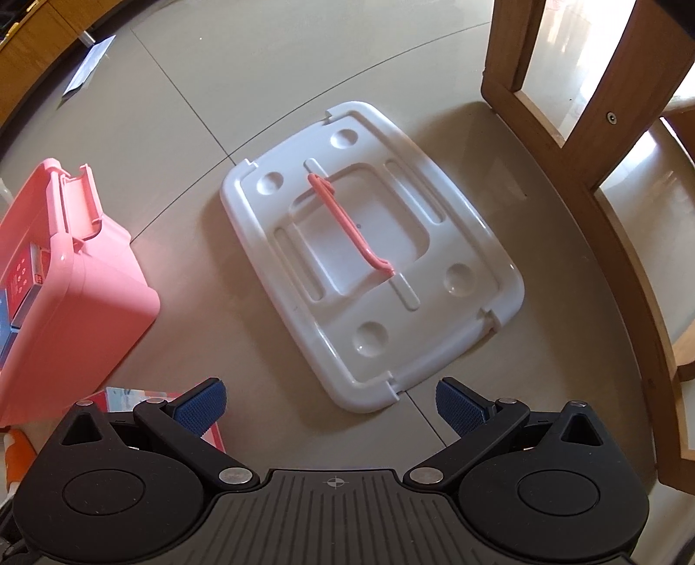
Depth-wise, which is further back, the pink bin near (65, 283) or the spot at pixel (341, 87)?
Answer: The spot at pixel (341, 87)
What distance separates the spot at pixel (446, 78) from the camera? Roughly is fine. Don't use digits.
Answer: Thirty-two centimetres
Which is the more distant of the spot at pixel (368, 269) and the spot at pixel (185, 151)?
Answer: The spot at pixel (185, 151)
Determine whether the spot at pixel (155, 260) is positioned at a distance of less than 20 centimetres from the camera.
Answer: Nope
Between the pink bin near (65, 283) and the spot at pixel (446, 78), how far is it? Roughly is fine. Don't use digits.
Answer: Forty-six centimetres
